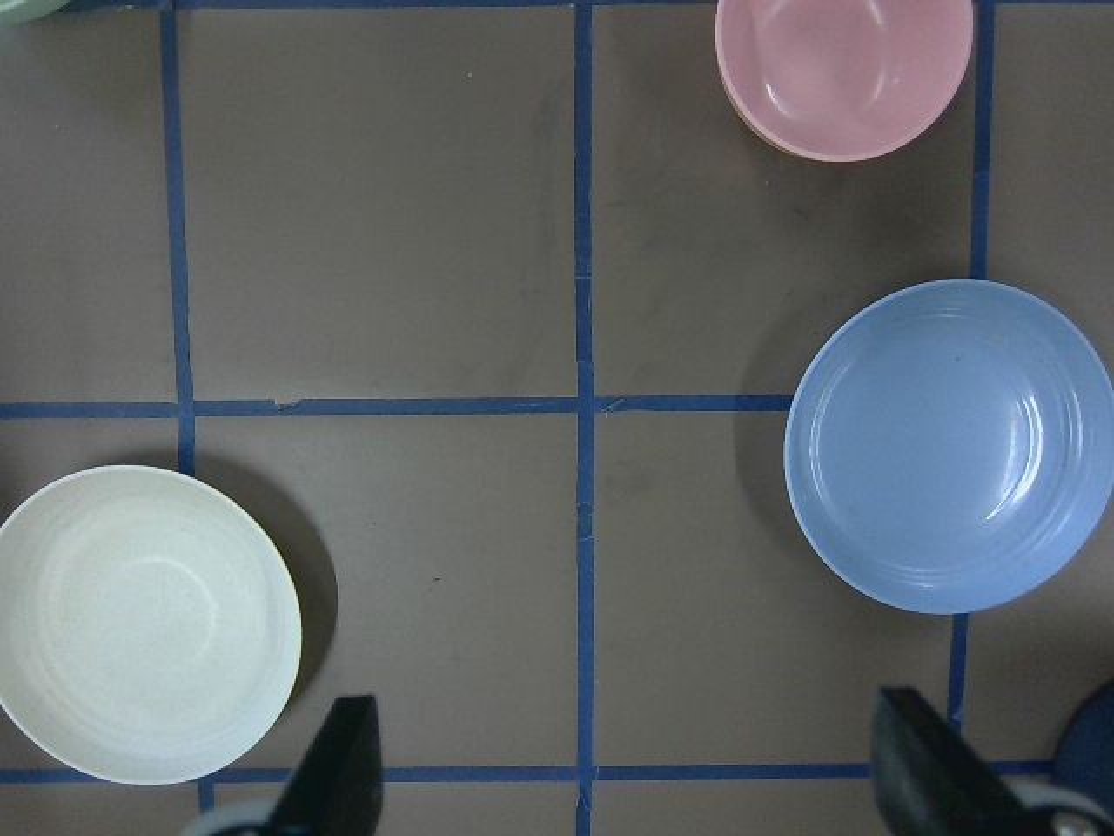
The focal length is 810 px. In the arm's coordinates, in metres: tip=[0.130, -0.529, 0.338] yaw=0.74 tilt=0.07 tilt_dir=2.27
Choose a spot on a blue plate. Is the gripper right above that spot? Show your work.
Blue plate: at (949, 434)
Where the gripper would land: (580, 486)
Error right in the picture ≈ 0.227 m
Error up in the picture ≈ 0.029 m
Picture right, in the arm's axes = (cos(yaw), sin(yaw)) = (cos(0.74), sin(0.74)) = (0.738, 0.674)
Picture up, in the arm's axes = (-sin(yaw), cos(yaw)) = (-0.674, 0.738)
Move = error right · picture right + error up · picture up = 0.227 · (0.738, 0.674) + 0.029 · (-0.674, 0.738) = (0.148, 0.174) m
Goal = tip + move = (0.130, -0.529) + (0.148, 0.174) = (0.278, -0.355) m
Distance to move = √(0.148² + 0.174²) = 0.228 m
Lined up (within 0.02 m)? 0.228 ≥ 0.02, so no
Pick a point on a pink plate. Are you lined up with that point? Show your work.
Pink plate: at (832, 79)
Where the gripper would land: (580, 486)
Error right in the picture ≈ 0.151 m
Error up in the picture ≈ 0.239 m
Picture right, in the arm's axes = (cos(yaw), sin(yaw)) = (cos(0.74), sin(0.74)) = (0.738, 0.674)
Picture up, in the arm's axes = (-sin(yaw), cos(yaw)) = (-0.674, 0.738)
Move = error right · picture right + error up · picture up = 0.151 · (0.738, 0.674) + 0.239 · (-0.674, 0.738) = (-0.050, 0.278) m
Goal = tip + move = (0.130, -0.529) + (-0.050, 0.278) = (0.080, -0.251) m
Distance to move = √((-0.050)² + 0.278²) = 0.282 m
Lined up (within 0.02 m)? 0.282 ≥ 0.02, so no
